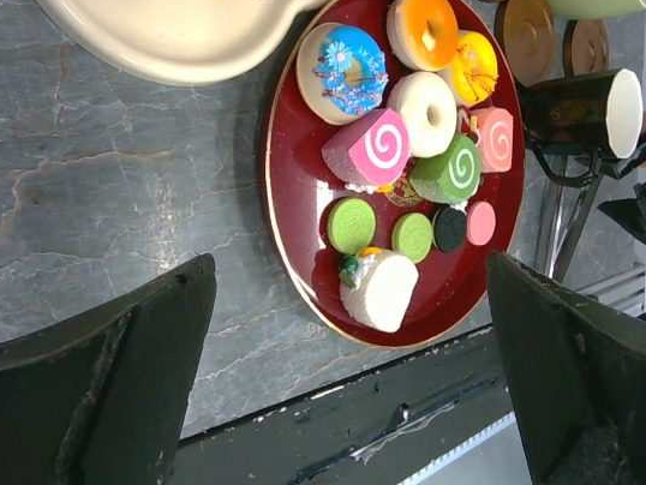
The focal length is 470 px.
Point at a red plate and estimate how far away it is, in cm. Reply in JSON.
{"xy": [301, 187], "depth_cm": 34.0}
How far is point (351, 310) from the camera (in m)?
0.36
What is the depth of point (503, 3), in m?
0.48
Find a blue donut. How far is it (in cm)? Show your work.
Pixel: (346, 43)
Edges: (342, 110), (361, 30)
Span in pixels = √((361 - 342)² + (110 - 30)²) = 82 px
Real span ≈ 5.8 cm
Depth = focal length · real span / span in pixels = 470 · 5.8 / 82 = 33.2 cm
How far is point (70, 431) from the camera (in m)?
0.07
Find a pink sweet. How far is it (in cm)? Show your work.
Pixel: (368, 154)
Edges: (334, 173), (407, 132)
Span in pixels = √((407 - 334)² + (173 - 132)²) = 84 px
Real span ≈ 6.4 cm
Depth = focal length · real span / span in pixels = 470 · 6.4 / 84 = 35.8 cm
